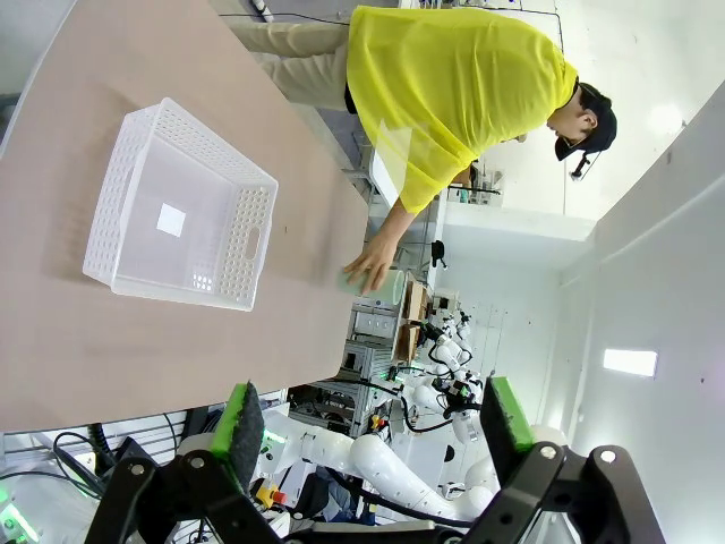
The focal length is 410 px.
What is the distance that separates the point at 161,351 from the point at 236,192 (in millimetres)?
283

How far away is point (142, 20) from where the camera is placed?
37.8cm

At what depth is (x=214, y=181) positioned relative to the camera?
59.7 centimetres

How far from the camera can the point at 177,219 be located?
52.9 centimetres

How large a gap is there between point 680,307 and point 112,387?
2.87 m

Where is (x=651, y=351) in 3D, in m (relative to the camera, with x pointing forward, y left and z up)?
(2.374, -2.059, -0.531)

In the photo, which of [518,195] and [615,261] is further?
[518,195]

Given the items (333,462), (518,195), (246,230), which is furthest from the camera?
(518,195)

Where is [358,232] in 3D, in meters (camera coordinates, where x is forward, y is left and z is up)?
(1.312, 0.012, 0.142)

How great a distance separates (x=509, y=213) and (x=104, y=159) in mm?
4414

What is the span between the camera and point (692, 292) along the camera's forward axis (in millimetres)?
1927

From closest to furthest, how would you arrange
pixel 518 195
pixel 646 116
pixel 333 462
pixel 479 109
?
pixel 479 109
pixel 333 462
pixel 646 116
pixel 518 195

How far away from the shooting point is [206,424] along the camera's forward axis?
87.0 cm

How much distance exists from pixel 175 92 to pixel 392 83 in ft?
2.16

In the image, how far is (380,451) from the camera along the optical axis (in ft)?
3.47

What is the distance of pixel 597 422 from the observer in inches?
120.81

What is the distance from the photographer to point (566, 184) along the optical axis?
4.14m

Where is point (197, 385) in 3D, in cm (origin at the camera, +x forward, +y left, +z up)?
(62.4, 27.1, -17.9)

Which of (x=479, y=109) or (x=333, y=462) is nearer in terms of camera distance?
(x=479, y=109)

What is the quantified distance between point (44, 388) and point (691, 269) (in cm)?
290.5

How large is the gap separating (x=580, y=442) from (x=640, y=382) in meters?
1.20

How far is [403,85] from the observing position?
97.0cm

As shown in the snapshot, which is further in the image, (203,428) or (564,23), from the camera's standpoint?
(564,23)
